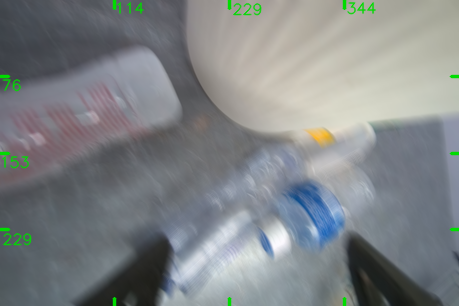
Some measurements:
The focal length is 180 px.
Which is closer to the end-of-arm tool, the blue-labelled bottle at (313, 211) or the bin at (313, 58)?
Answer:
The bin
